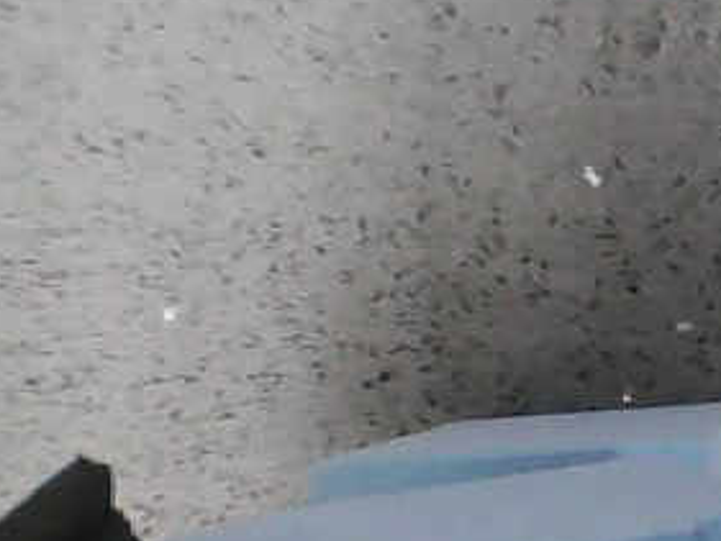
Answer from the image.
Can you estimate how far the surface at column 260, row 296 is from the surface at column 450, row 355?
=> Estimated: 4.2 cm.
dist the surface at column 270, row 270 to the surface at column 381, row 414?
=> Estimated: 3.7 cm.
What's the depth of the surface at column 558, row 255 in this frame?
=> It's 22.4 cm away.
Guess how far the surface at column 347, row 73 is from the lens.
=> Around 24.4 cm.
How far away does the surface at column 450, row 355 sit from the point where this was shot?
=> About 23.3 cm.
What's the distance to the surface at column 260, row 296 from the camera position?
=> It's about 25.1 cm away.
